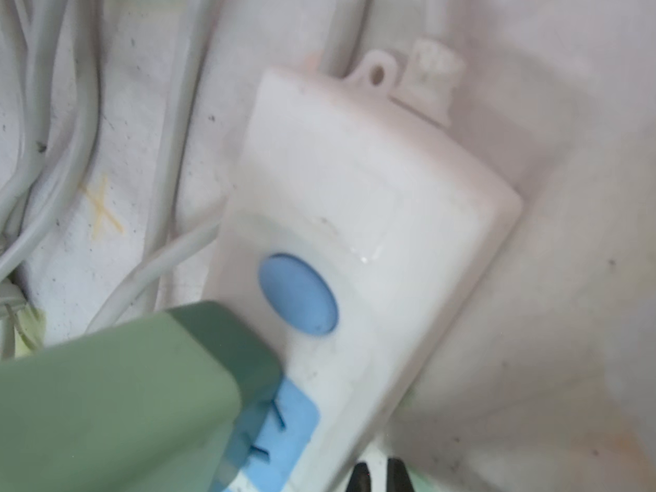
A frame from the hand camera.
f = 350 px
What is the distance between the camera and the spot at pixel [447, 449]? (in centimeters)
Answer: The range from the camera to the spot at pixel [447, 449] is 8.7 centimeters.
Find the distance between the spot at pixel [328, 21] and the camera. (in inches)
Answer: The spot at pixel [328, 21] has a depth from the camera of 3.6 inches.
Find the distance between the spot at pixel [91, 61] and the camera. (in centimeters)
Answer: The spot at pixel [91, 61] appears at a camera distance of 15.0 centimeters.
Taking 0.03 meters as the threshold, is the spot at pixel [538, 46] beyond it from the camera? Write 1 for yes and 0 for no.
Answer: 1
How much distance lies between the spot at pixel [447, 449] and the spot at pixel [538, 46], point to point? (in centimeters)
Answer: The distance from the spot at pixel [447, 449] to the spot at pixel [538, 46] is 9.0 centimeters.
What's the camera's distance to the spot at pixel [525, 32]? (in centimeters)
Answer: The camera is separated from the spot at pixel [525, 32] by 6.7 centimeters.
